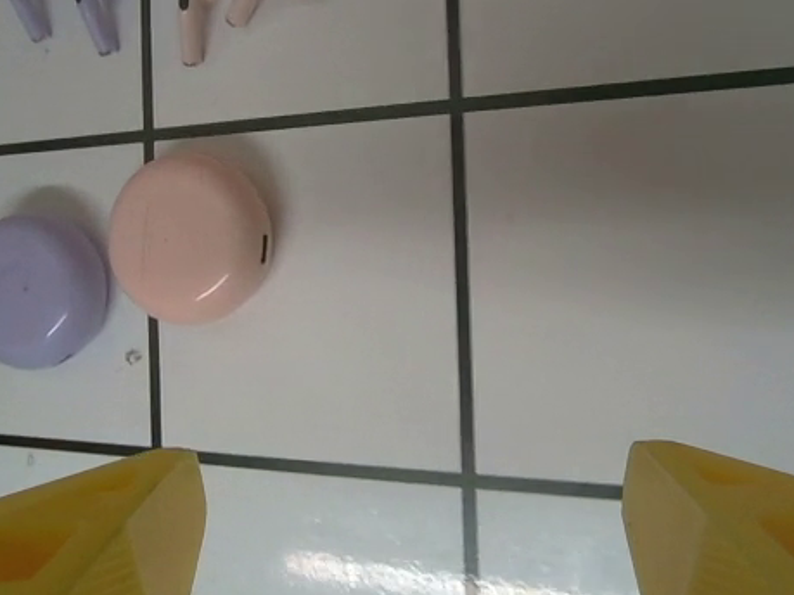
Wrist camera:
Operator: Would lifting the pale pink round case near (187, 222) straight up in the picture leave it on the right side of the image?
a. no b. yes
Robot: a
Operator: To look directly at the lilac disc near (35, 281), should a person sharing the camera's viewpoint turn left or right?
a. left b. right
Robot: a
